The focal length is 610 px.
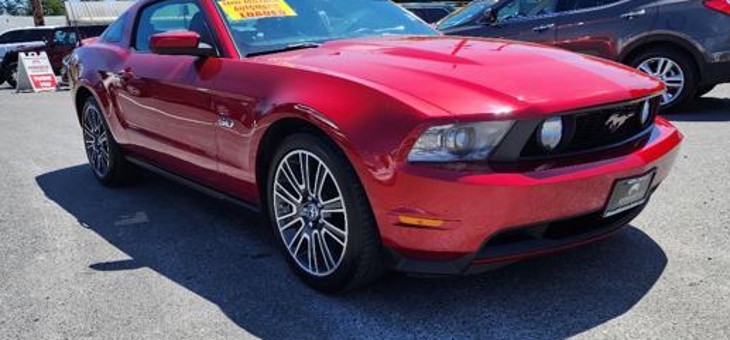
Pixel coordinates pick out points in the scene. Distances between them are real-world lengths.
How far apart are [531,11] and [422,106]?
5447 millimetres

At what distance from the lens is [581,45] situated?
21.4 feet

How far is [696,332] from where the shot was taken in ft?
7.29

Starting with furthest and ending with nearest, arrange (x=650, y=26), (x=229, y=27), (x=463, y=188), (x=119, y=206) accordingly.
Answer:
(x=650, y=26), (x=119, y=206), (x=229, y=27), (x=463, y=188)

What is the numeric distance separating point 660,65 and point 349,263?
4947 mm

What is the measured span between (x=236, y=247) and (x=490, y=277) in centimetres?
140

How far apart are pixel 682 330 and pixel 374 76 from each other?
152 cm

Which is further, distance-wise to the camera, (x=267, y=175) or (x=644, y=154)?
(x=267, y=175)

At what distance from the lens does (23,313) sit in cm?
273

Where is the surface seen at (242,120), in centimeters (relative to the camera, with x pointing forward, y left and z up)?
(289, 58, 23)

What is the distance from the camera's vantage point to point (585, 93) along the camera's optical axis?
233cm

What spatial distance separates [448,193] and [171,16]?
8.77ft

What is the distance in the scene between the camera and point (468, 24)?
749 centimetres

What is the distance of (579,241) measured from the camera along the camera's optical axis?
2356mm

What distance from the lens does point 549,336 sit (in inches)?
89.0

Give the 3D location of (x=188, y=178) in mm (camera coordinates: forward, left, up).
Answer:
(3616, 1040, -49)

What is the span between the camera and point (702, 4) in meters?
5.78

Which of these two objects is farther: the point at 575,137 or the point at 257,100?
the point at 257,100

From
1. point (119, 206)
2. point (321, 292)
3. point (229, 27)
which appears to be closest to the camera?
point (321, 292)

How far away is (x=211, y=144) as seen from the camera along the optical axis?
10.5ft

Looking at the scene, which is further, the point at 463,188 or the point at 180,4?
the point at 180,4

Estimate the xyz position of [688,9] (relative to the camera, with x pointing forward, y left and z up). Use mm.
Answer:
(5855, -3186, 1586)

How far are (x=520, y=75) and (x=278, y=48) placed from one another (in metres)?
1.32
